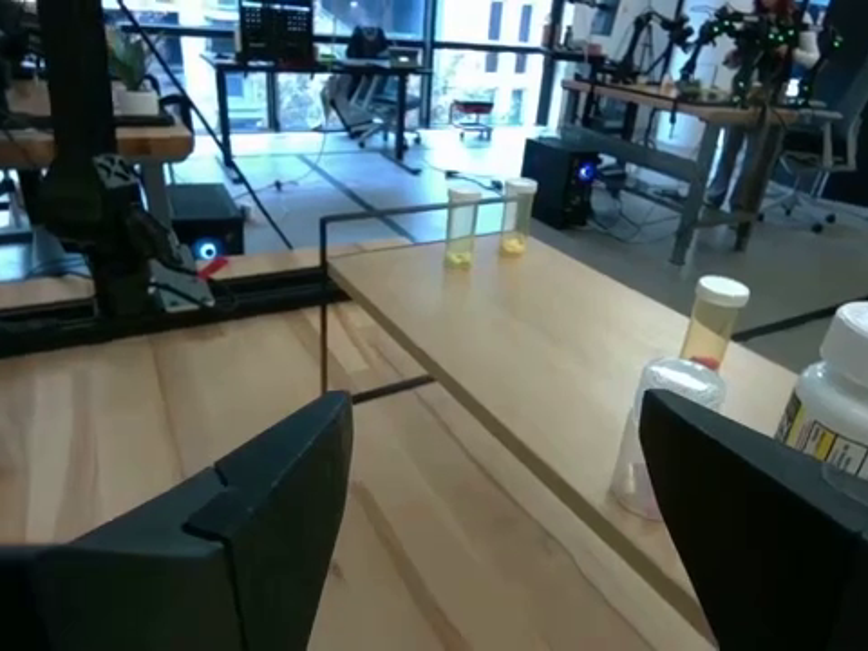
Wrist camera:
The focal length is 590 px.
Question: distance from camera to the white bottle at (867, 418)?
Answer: about 19.8 centimeters

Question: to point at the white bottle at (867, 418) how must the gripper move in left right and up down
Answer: right by 12.9 centimeters, down by 4.5 centimeters

